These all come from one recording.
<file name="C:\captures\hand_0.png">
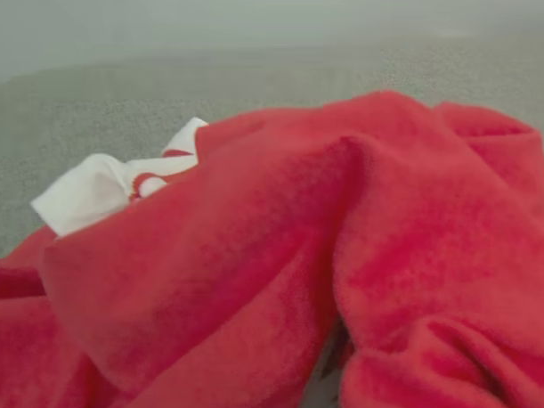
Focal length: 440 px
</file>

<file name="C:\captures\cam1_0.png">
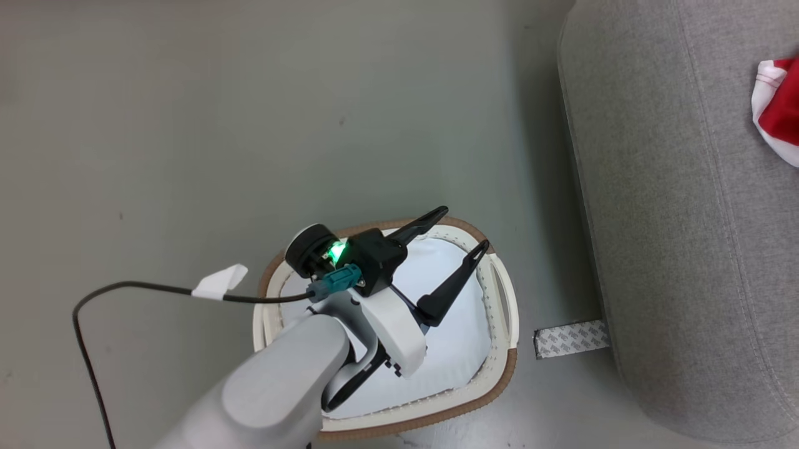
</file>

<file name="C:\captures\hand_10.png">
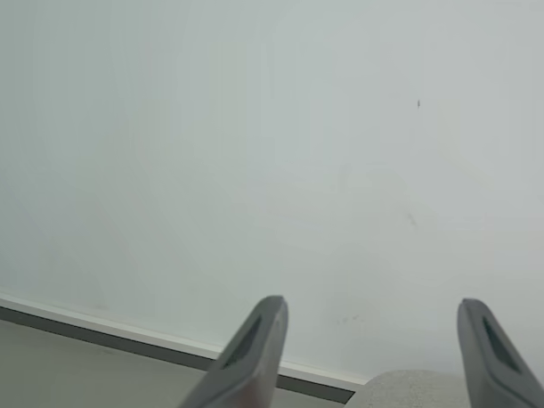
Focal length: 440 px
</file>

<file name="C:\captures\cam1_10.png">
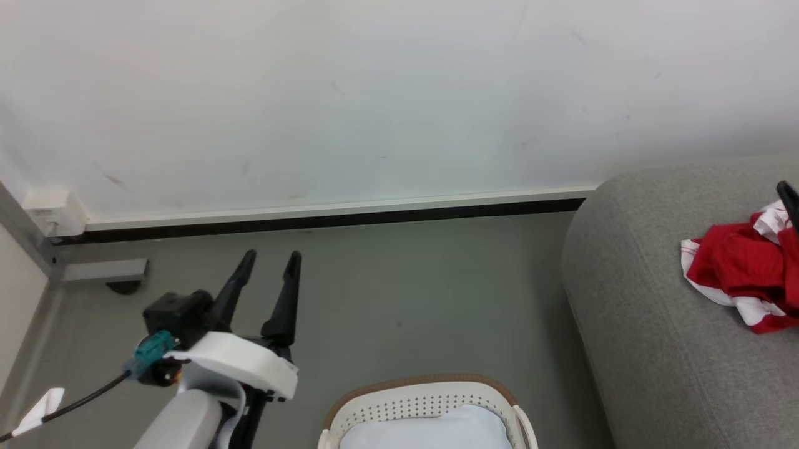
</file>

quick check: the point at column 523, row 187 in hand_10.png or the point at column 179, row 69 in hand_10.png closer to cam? the point at column 523, row 187 in hand_10.png
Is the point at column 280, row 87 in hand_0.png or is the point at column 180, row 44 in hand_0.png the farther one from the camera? the point at column 180, row 44 in hand_0.png
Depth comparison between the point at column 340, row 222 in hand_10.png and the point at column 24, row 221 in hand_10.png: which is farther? the point at column 24, row 221 in hand_10.png
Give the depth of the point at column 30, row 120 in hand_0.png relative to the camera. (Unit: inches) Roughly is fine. 12 inches
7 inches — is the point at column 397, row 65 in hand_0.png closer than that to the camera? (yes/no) no
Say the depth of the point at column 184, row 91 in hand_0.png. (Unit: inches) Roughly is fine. 12 inches
